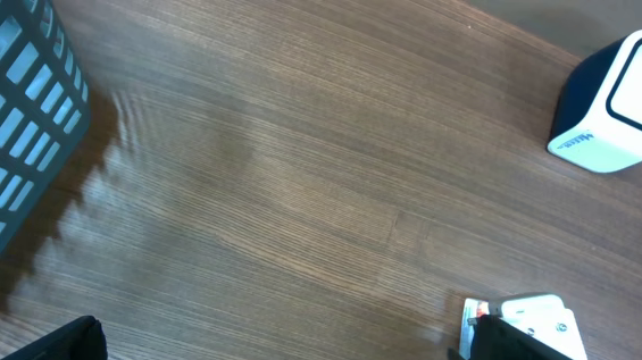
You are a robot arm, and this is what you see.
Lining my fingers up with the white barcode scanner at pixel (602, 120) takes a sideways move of 32 cm right.
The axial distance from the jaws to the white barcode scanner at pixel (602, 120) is 30 cm.
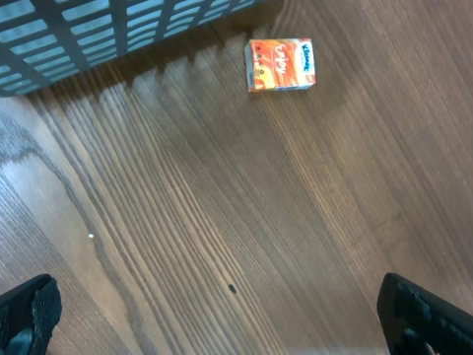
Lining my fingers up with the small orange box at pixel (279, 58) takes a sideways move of 7 cm right.
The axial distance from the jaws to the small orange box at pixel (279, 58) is 30 cm.
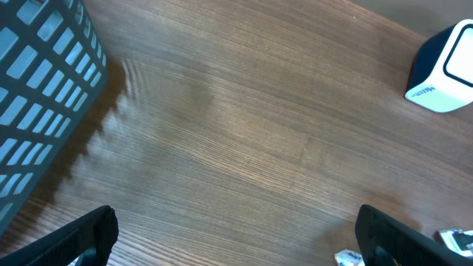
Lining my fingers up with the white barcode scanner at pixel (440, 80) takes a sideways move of 32 cm right.
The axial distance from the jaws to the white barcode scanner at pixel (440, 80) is 30 cm.
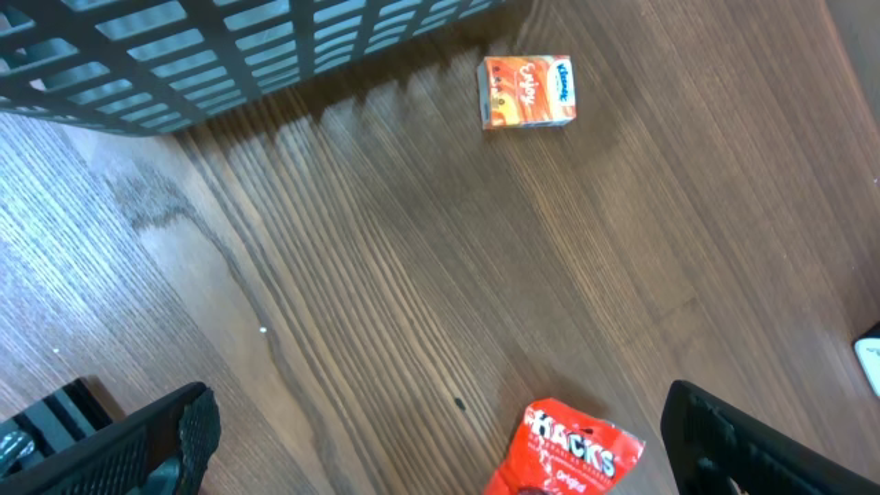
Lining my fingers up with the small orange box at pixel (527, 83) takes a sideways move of 7 cm right.
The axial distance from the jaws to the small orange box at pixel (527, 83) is 30 cm.
